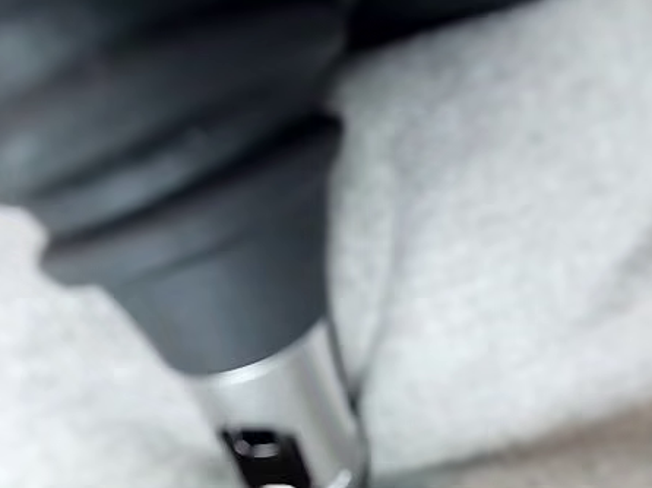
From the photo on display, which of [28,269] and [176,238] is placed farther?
[28,269]

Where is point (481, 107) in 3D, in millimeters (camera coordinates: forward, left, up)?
(81, -26, 23)

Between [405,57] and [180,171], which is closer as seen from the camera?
[180,171]

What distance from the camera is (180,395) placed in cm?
6.8

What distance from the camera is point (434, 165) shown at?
0.076m

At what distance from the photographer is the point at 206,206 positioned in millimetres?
54

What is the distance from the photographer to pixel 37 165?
6.3cm

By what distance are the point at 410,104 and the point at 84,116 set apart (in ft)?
0.166

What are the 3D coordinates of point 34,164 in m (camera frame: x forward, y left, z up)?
(0.057, 0.038, 0.011)

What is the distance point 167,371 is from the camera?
0.069 meters

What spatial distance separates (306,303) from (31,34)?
0.054 meters

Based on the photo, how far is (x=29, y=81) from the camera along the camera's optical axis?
6.0 centimetres

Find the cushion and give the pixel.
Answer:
[565, 216]

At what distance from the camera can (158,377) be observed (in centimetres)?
6.8

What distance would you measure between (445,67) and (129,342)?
0.069m

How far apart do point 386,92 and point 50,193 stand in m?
0.062

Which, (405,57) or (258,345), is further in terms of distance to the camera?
(405,57)

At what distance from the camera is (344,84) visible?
0.079m
